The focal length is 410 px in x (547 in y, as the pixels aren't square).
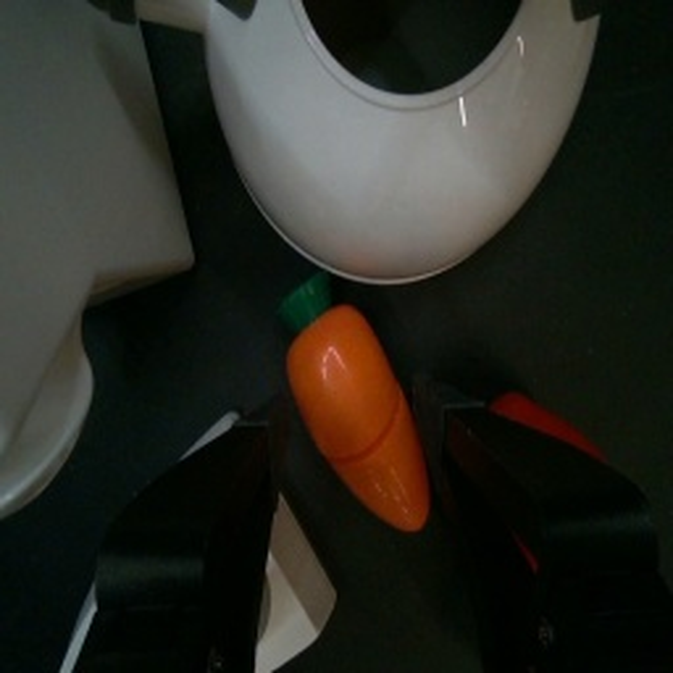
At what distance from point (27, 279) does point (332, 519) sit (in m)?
0.13

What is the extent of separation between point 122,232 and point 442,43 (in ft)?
0.40

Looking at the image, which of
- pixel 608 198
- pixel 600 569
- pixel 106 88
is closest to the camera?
pixel 600 569

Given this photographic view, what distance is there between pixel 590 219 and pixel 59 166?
17.3 centimetres

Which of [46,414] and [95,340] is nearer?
[46,414]

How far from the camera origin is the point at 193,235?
0.549 ft

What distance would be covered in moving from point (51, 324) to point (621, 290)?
0.613 ft

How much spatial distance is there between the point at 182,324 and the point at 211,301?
15mm

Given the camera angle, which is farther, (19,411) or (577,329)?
(577,329)

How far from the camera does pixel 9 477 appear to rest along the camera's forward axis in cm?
8.2

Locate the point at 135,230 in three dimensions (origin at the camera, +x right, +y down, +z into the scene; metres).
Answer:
(-0.061, -0.025, 0.123)

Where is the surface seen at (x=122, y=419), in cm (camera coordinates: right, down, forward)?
(-9.5, 2.6, 18.1)

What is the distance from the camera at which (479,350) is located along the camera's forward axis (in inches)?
6.55

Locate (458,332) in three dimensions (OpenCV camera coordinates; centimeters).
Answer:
(4.8, -0.2, 16.6)

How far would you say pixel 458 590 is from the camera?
0.596 ft

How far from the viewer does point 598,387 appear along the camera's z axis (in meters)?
0.17

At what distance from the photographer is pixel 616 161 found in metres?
0.15

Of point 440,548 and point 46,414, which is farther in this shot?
point 440,548

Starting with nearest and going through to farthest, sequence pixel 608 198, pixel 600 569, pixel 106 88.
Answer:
pixel 600 569, pixel 106 88, pixel 608 198

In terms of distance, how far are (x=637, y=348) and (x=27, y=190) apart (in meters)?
0.20

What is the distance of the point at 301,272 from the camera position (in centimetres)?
16.6

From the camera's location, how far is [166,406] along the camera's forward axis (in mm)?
179

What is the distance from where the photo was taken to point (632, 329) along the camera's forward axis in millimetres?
162
